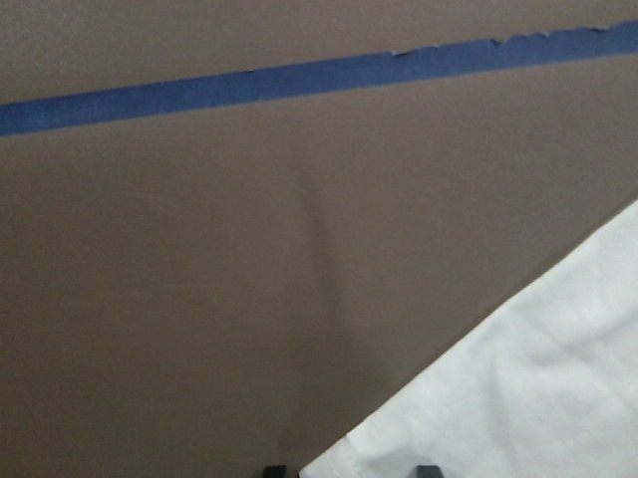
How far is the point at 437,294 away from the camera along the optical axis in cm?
14.9

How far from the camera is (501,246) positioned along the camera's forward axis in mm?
148

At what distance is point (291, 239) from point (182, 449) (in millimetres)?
78

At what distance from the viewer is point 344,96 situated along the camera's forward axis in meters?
0.14

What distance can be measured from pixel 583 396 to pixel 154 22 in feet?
0.59

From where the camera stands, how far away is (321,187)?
5.76 inches

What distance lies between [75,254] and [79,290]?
0.01m

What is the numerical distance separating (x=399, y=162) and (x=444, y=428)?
0.09 meters

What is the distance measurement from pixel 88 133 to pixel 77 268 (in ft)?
0.14

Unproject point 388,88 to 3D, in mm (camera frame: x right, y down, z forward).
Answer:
(21, -48, 144)

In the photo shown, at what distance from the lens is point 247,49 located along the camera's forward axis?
143mm

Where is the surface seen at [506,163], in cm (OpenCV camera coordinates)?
(5.9, -2.5, 14.6)

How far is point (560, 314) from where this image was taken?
0.15 metres

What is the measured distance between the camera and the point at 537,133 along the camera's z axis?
0.14m

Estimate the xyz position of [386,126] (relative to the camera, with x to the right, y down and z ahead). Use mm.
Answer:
(21, -36, 145)

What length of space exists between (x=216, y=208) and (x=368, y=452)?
93 mm

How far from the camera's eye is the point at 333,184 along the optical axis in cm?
14.6

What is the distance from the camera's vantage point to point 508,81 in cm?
14.4
